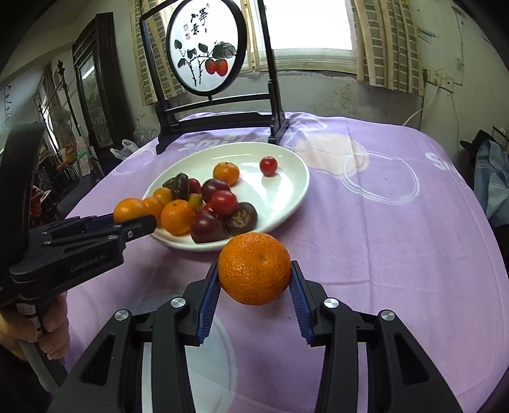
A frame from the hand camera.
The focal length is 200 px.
The purple cloth vs the bumpy mandarin, which is nearer the lens?
The bumpy mandarin
Planning a pinch grasp on the bumpy mandarin: how wide is it?
42mm
